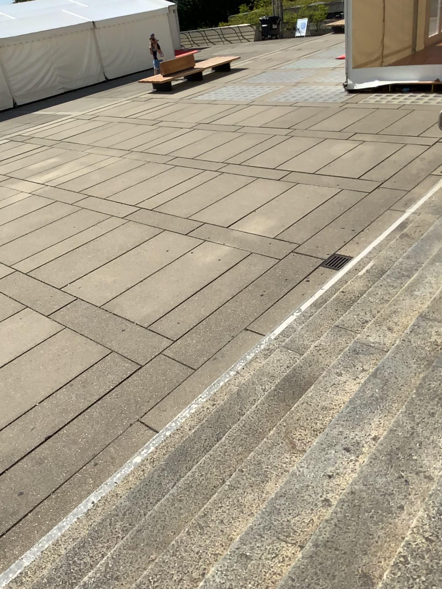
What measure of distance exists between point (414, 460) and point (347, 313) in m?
1.86

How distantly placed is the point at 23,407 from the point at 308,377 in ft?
7.55

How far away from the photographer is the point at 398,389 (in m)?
2.46

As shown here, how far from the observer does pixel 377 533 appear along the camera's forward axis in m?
1.77

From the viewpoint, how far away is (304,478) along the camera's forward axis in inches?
86.2

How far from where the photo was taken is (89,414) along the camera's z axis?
3.75 meters

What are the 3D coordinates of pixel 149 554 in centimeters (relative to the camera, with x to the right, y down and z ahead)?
(-33, 124, 227)

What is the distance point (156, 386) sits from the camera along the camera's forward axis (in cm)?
391

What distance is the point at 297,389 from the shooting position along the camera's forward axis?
3.07 metres

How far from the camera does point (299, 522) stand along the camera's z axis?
198 centimetres

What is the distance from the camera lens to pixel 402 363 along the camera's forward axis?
2.68 meters

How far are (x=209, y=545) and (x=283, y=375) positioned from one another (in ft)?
4.74

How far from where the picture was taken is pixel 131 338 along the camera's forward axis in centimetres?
459

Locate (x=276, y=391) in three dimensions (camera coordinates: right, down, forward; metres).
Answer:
(0.37, 0.67, 3.18)

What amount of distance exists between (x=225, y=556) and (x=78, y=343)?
9.76 ft

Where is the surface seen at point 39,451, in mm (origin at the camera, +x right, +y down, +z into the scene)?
(-1291, 1163, 3484)

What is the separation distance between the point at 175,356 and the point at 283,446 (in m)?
1.85

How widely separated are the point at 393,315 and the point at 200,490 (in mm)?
1765
